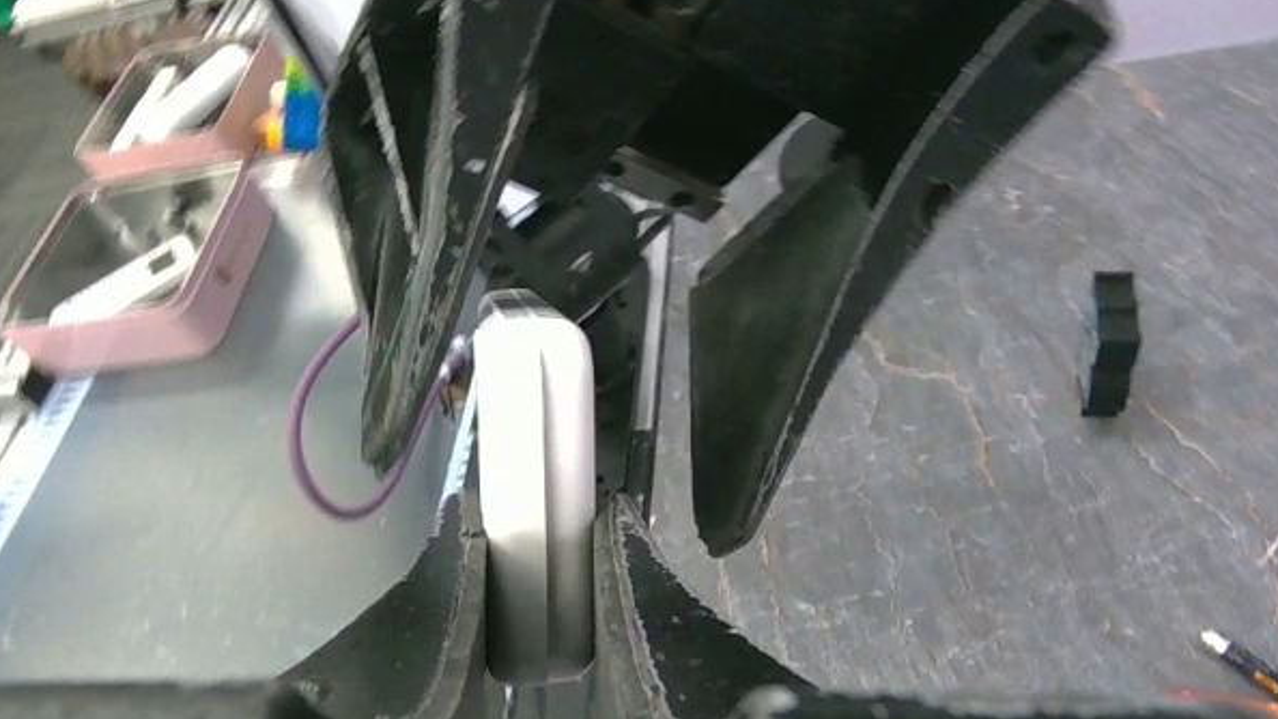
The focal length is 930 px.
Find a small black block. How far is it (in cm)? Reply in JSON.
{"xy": [1113, 341], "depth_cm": 44.1}
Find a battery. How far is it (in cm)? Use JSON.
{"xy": [1251, 670], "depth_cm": 39.3}
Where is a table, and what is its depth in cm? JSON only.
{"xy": [984, 468], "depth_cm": 49.2}
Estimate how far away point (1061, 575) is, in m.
0.446
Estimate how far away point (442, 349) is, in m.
0.157
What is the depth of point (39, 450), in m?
0.713
